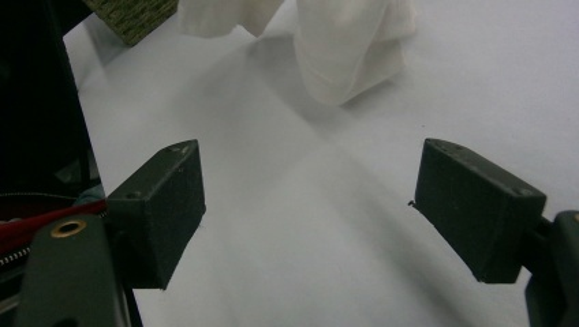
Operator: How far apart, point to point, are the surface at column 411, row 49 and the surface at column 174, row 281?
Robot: 206 mm
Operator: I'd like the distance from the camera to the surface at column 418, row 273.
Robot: 127 mm
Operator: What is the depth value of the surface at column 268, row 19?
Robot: 240 mm
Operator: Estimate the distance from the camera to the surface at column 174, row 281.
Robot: 171 mm
